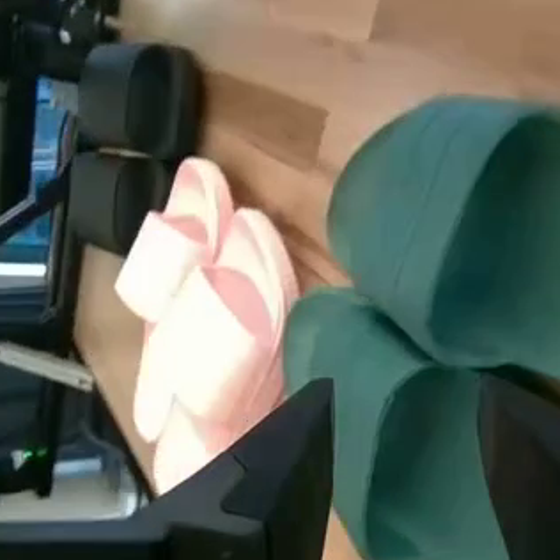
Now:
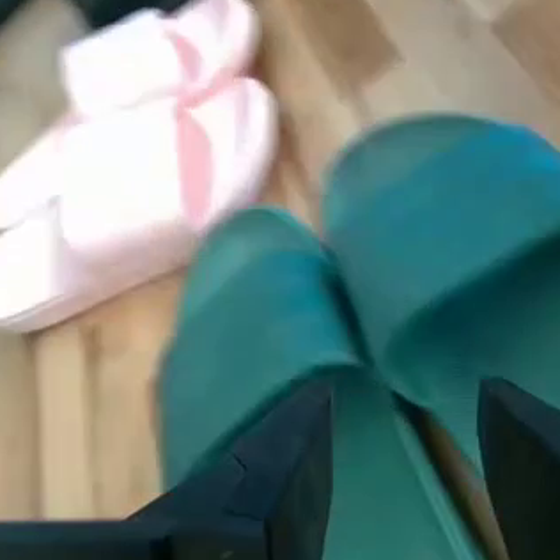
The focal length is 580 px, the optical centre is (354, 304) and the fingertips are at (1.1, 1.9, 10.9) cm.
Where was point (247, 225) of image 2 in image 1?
[301, 315]
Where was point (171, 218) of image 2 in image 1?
[249, 349]
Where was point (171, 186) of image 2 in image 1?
[234, 327]
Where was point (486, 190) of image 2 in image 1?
[428, 168]
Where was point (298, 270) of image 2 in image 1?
[350, 323]
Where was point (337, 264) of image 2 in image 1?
[372, 300]
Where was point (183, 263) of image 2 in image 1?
[281, 377]
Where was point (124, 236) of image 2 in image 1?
[229, 384]
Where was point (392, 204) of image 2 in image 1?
[375, 227]
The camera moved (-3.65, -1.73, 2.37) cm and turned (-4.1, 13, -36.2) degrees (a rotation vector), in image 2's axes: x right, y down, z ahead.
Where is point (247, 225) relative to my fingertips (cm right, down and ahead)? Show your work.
In image 1: (301, 315)
Lens distortion: small
Corrected for the turn = (301, 315) rotated by (4.1, -13, 36.2) degrees = (189, 199)
Parallax in x = 189 - 247 = -58 px
Pixels from centre = 189 - 354 = -165 px
Depth = (focal length × move right - pixels from centre × move ahead) / parallax = (580 × (-3.65) - (-165) × 2.37) / (-58) = (-2117 - (-391.05)) / (-58) = -1725.95 / (-58) = 29.8 cm
Right of the camera = (x - centre x) × depth / focal length = (247 - 354) × 29.8 / 580 = -5.5 cm
Down from the camera = (y - centre y) × depth / focal length = (225 - 304) × 29.8 / 580 = -4.1 cm
From the fingertips = (right, down, depth) - fingertips = (-5.5, -4.1, 29.8) - (1.1, 1.9, 10.9) = (-6.6, -6.0, 18.9) cm
Between the fingers? no
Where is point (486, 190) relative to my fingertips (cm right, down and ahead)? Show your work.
In image 1: (428, 168)
Lens distortion: small
Corrected for the turn = (428, 168) rotated by (4.1, -13, 36.2) degrees = (383, 159)
Parallax in x = 383 - 486 = -103 px
Pixels from centre = 383 - 354 = 29 px
Depth = (focal length × move right - pixels from centre × move ahead) / parallax = (580 × (-3.65) - 29 × 2.37) / (-103) = (-2117 - 68.73) / (-103) = -2185.73 / (-103) = 21.2 cm
Right of the camera = (x - centre x) × depth / focal length = (486 - 354) × 21.2 / 580 = 4.8 cm
Down from the camera = (y - centre y) × depth / focal length = (190 - 304) × 21.2 / 580 = -4.2 cm
From the fingertips = (right, down, depth) - fingertips = (4.8, -4.2, 21.2) - (1.1, 1.9, 10.9) = (3.7, -6.1, 10.3) cm
Between the fingers? no
